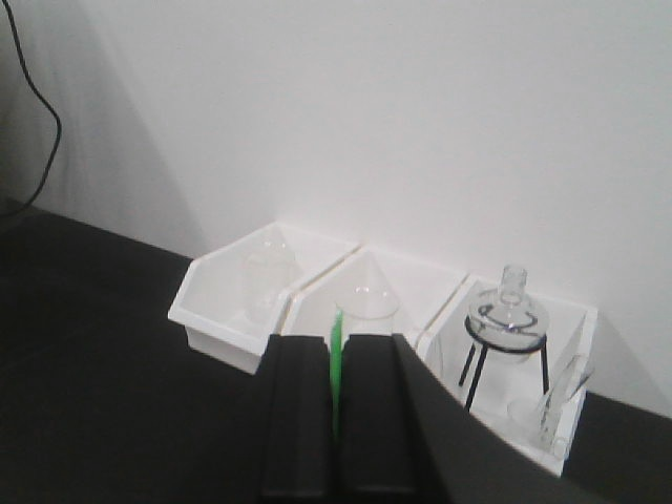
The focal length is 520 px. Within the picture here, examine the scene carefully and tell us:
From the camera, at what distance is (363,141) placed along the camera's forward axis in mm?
708

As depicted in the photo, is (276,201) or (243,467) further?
(276,201)

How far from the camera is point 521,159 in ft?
2.014

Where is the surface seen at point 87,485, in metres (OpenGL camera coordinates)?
(-0.232, -0.234, -0.492)

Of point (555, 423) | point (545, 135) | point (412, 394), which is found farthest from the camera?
point (545, 135)

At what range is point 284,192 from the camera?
31.68 inches

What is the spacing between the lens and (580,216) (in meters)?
0.600

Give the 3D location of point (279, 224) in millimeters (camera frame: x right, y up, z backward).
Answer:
(-88, 19, -821)

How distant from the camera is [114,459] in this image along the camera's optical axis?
0.520 m

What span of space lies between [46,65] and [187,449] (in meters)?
0.816

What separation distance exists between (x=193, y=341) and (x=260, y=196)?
10.17 inches

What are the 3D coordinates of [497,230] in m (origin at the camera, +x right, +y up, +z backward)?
(0.203, 0.007, -0.653)

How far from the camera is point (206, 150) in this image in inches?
33.83

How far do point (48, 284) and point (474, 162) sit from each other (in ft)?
2.248

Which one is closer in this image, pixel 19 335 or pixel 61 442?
pixel 61 442

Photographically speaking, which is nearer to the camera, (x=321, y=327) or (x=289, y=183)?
(x=321, y=327)

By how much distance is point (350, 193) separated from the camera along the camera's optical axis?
745 millimetres

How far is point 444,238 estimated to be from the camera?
691 millimetres

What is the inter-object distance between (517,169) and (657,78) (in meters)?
0.164

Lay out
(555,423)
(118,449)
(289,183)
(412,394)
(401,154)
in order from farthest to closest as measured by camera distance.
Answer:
(289,183) > (401,154) > (118,449) > (555,423) > (412,394)

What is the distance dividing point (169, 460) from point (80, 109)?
727 millimetres

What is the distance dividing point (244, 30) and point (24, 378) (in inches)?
21.26

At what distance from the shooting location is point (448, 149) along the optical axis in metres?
0.653
